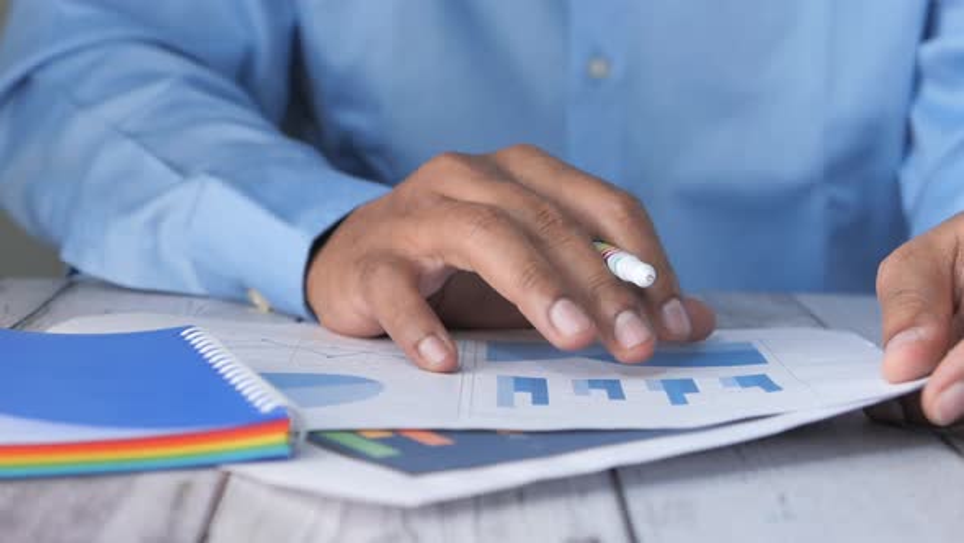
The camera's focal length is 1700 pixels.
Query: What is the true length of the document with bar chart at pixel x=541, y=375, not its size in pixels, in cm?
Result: Around 28.1 cm
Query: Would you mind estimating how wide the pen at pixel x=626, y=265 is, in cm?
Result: Around 0.9 cm
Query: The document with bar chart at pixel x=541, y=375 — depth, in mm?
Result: Around 574 mm
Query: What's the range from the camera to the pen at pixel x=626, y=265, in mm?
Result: Around 584 mm
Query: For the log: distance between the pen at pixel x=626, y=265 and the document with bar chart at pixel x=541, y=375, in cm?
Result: Around 4.9 cm
